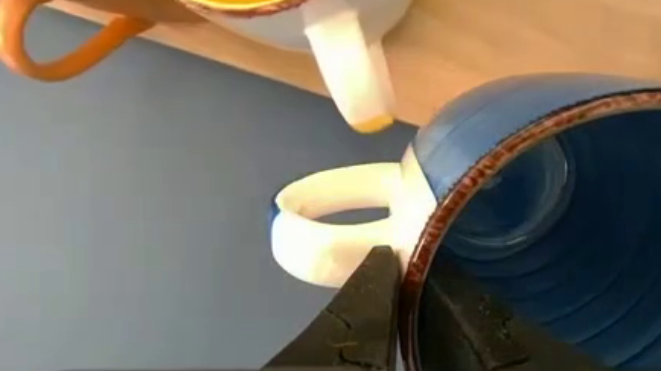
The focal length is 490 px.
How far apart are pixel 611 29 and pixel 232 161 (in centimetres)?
20.3

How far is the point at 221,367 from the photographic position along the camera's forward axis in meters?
0.284

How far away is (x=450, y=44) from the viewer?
213 millimetres

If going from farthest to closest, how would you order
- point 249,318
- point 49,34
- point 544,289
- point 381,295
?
point 49,34, point 249,318, point 544,289, point 381,295

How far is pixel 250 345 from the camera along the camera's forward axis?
0.281 m

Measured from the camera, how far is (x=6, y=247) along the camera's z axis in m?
0.326

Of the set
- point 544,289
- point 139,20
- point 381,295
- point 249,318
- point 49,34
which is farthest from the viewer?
point 49,34

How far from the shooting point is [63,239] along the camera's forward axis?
0.315 meters

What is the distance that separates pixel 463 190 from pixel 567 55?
14.8cm

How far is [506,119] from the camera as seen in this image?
0.093 metres

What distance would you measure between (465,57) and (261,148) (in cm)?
12.8

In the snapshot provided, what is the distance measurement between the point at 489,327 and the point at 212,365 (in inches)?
9.86

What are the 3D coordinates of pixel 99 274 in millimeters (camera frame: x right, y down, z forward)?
(-139, 54, 307)

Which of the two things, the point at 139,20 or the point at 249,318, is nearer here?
the point at 139,20

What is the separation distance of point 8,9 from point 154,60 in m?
0.127

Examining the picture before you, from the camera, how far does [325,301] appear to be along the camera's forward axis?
0.274 m

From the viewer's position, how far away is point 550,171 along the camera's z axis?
0.489 ft

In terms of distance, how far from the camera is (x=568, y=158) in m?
0.146

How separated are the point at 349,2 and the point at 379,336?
0.106m

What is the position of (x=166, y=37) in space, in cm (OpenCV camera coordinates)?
(-8.2, -7.5, 25.4)

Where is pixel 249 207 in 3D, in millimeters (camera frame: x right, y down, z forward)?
(-46, 13, 286)

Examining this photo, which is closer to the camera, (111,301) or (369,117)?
(369,117)
